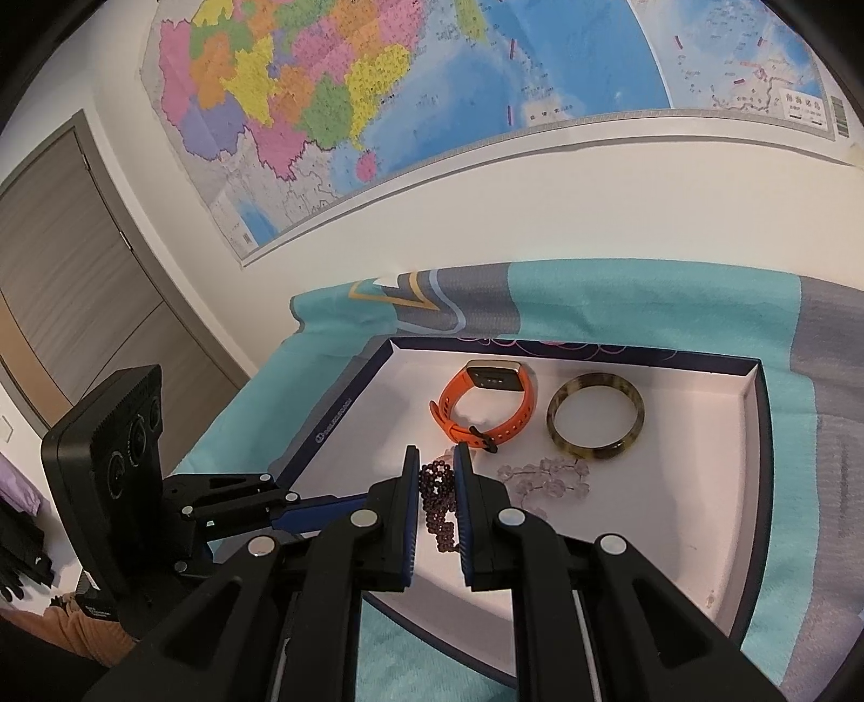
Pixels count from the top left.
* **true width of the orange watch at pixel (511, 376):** 7 centimeters
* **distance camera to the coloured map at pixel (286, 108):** 26 centimeters
